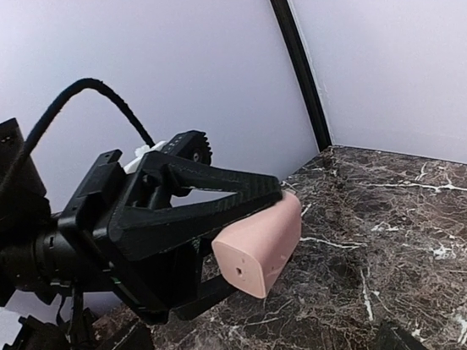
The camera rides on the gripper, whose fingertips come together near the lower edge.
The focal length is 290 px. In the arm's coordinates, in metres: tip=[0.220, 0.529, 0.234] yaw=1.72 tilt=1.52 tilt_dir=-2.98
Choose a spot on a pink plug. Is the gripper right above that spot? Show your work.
Pink plug: pixel (255, 248)
Going straight down, the gripper lands: below the picture
Gap right in the picture ~ 0.000 m
Gap up in the picture ~ 0.040 m
Picture right, in the arm's axes = (cos(yaw), sin(yaw)) = (cos(1.72), sin(1.72)) = (-0.149, 0.989)
Picture up, in the arm's axes = (-sin(yaw), cos(yaw)) = (-0.989, -0.149)
Move = gap right * picture right + gap up * picture up = 0.000 * (-0.149, 0.989) + 0.040 * (-0.989, -0.149) = (-0.040, -0.006) m
Target = tip + move = (0.220, 0.529) + (-0.040, -0.006) = (0.180, 0.523) m
Distance to move = sqrt((-0.040)**2 + (-0.006)**2) = 0.040 m
Lined up (within 0.02 m)? 0.040 >= 0.02, so no
